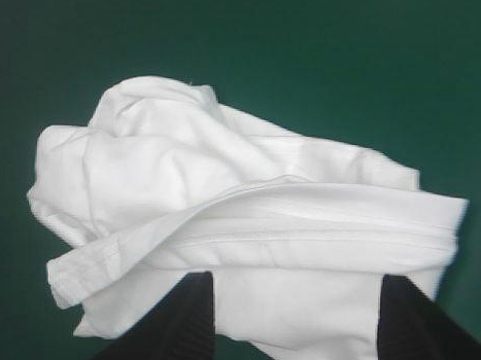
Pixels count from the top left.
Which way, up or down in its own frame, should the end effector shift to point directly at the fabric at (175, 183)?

Down

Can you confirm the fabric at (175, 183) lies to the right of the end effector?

No

